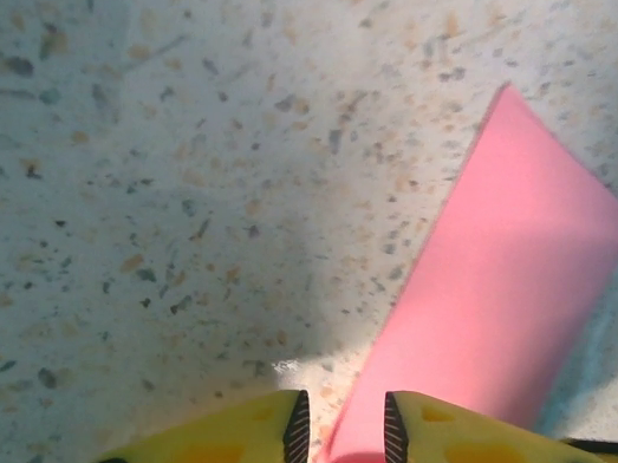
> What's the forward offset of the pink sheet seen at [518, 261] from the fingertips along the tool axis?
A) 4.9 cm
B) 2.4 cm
A) 4.9 cm
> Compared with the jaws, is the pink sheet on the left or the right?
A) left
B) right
B) right
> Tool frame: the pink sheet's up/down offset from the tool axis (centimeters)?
up by 0.8 cm
